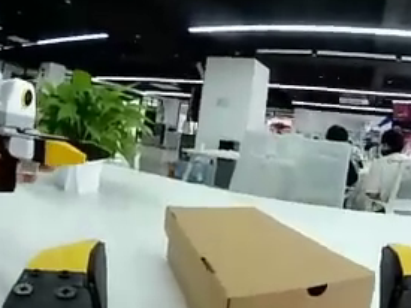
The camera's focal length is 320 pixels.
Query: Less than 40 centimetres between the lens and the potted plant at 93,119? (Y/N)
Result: N
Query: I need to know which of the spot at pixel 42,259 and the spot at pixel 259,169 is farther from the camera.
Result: the spot at pixel 259,169
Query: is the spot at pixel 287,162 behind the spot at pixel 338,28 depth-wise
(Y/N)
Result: N
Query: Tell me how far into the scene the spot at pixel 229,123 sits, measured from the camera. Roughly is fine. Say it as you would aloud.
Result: five hundred three centimetres
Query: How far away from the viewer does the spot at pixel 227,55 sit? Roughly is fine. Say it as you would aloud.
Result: five hundred twenty-seven centimetres
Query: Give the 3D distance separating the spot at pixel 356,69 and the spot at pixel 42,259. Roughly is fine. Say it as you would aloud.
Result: five hundred seventy centimetres
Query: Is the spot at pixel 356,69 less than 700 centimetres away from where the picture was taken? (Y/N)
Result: Y
